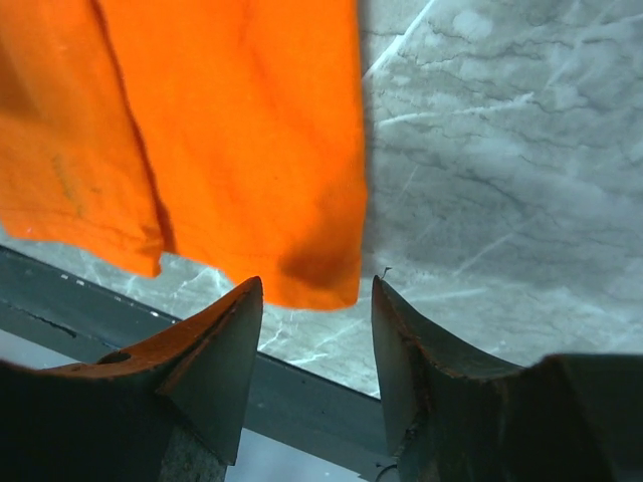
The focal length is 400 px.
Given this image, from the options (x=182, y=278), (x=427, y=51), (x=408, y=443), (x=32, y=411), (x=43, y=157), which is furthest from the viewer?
(x=182, y=278)

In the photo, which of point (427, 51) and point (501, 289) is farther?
point (501, 289)

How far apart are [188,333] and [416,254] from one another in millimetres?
98

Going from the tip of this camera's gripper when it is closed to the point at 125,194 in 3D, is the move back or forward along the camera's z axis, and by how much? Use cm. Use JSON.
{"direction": "forward", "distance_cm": 1.9}

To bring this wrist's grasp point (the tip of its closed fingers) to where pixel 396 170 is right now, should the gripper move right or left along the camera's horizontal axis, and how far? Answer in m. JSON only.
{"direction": "right", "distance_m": 0.029}

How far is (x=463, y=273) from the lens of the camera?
16.1 cm

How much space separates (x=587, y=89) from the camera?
10.7cm

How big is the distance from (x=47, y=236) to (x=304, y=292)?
145 mm

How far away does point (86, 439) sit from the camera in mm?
50

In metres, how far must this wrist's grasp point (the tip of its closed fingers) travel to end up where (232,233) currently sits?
0.04

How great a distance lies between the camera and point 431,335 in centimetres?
9.1

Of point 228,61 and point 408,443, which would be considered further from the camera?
point 228,61

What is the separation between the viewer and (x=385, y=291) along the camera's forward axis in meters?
0.13

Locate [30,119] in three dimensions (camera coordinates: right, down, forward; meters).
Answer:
(-0.126, -0.050, 0.165)

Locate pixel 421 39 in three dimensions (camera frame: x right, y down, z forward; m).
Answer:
(0.026, -0.056, 0.111)

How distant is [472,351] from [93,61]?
15.2cm

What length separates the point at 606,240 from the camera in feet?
0.44

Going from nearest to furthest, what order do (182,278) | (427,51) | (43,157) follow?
(427,51) < (43,157) < (182,278)

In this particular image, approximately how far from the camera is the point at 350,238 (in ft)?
0.50

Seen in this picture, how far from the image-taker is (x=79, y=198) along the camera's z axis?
7.15 inches

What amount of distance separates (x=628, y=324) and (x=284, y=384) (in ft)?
0.63

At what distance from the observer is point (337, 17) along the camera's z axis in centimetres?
10.8

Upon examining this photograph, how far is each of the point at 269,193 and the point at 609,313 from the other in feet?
0.46

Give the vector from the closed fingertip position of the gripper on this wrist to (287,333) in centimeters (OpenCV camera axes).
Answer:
(-1.8, 3.6, 7.6)

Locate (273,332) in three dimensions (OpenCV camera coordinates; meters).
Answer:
(-0.032, 0.054, 0.229)

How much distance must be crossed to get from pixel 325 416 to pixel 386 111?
22.2cm

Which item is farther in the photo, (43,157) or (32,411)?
(43,157)
